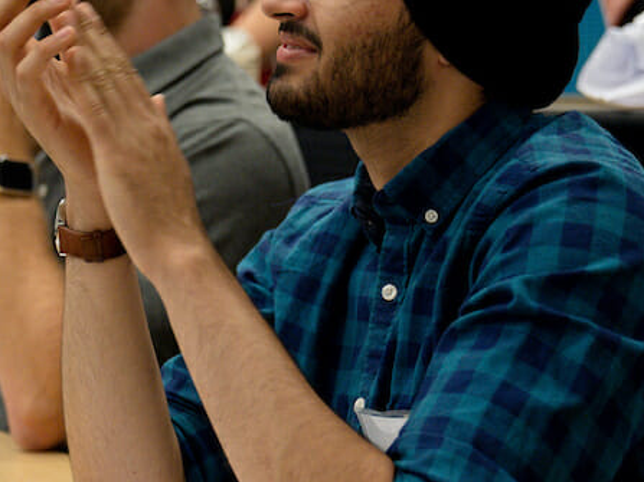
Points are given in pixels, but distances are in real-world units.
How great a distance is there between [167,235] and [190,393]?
0.73 feet

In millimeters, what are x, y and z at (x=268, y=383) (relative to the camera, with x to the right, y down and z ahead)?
(-37, 99, 1047)

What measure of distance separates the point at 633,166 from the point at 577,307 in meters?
0.14

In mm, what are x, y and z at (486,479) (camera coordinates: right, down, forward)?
(103, 151, 975)

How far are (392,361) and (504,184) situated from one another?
0.17m

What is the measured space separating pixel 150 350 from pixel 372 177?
0.75 feet

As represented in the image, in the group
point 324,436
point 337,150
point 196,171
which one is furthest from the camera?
point 337,150

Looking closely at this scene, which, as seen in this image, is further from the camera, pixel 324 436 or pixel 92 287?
pixel 92 287

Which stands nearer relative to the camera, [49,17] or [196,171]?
[49,17]

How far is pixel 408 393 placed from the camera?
3.78 ft

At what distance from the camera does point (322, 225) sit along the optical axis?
1.30 m

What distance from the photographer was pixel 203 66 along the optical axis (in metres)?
1.82

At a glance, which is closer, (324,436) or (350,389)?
(324,436)

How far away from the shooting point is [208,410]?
3.50 ft

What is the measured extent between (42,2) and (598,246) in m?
0.50

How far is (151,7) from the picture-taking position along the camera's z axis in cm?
186

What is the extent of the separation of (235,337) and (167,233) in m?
0.11

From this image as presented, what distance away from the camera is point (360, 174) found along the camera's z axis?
1231 mm

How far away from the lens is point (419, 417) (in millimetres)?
1020

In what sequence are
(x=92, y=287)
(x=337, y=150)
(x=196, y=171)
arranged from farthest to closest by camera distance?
(x=337, y=150)
(x=196, y=171)
(x=92, y=287)

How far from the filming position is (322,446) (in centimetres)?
101

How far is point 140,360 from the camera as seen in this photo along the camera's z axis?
1213mm

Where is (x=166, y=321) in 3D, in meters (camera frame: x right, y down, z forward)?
(-0.17, 0.09, 1.60)
